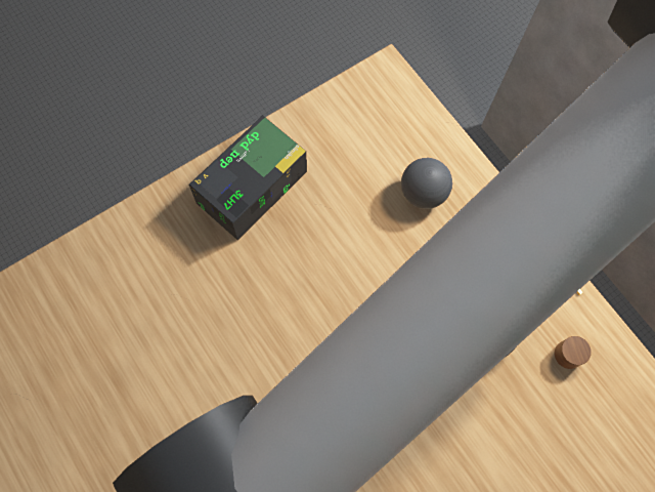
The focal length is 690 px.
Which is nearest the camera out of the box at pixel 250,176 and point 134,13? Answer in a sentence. The box at pixel 250,176 is in front.
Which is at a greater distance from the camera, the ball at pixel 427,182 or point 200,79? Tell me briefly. Probably point 200,79.
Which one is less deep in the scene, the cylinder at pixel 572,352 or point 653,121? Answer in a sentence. Point 653,121 is closer.
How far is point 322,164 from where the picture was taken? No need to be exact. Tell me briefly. Estimated at 94 centimetres.
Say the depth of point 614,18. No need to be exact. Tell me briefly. Somewhere near 37 centimetres.
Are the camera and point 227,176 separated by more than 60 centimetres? yep
